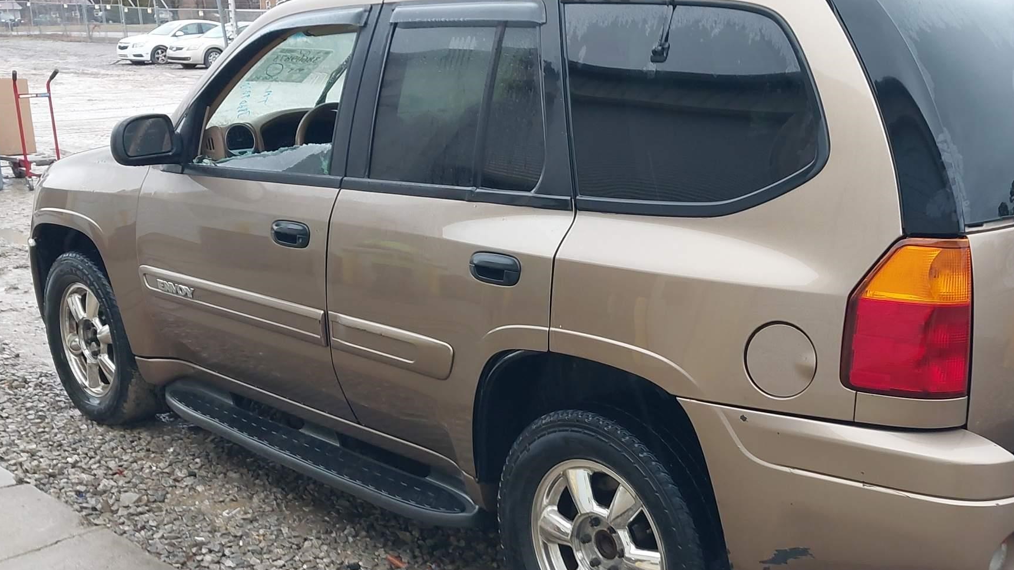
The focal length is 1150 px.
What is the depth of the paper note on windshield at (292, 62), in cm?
447.3
